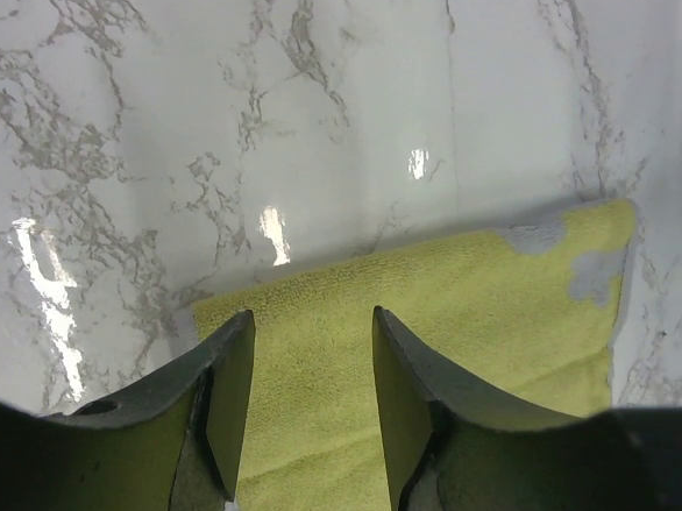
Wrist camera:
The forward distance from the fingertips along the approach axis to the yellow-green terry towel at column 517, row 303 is 0.060 meters.
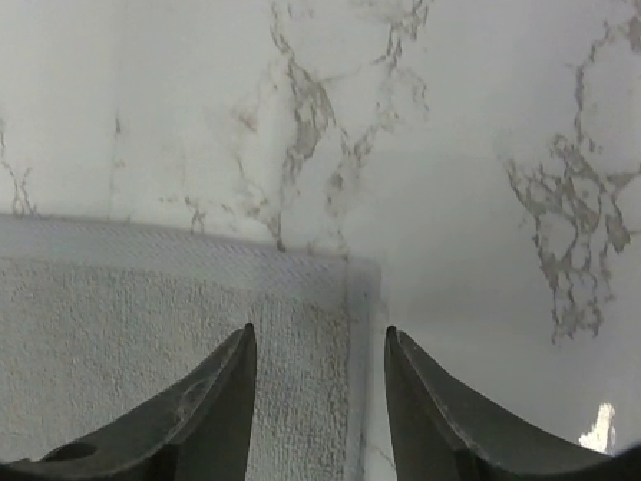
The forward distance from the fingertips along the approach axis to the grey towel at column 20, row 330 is 0.039 meters.
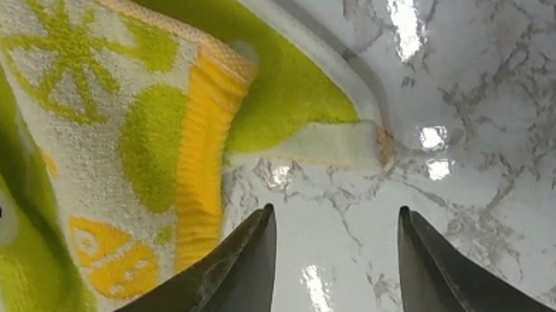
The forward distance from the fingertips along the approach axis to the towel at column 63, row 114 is 0.043 meters.
